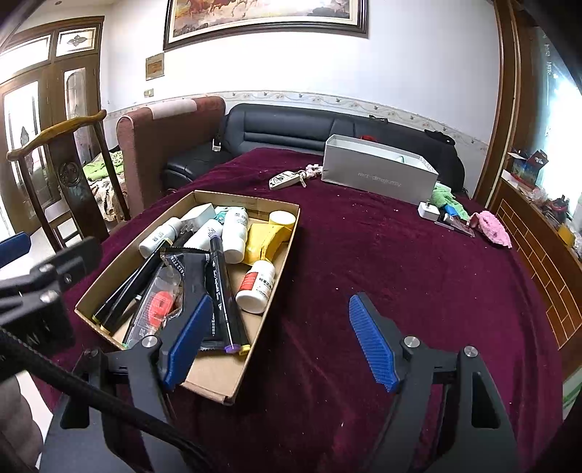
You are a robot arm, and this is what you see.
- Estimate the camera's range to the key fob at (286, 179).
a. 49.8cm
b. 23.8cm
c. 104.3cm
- a. 49.8cm
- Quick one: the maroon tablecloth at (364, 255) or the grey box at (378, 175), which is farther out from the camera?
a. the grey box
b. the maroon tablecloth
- a. the grey box
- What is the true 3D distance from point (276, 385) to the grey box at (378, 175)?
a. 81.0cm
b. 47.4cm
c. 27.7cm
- b. 47.4cm
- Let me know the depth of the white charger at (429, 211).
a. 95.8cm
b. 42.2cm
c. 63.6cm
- b. 42.2cm
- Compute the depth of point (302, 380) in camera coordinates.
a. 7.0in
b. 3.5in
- a. 7.0in
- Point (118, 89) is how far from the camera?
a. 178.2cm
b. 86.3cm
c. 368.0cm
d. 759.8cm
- a. 178.2cm
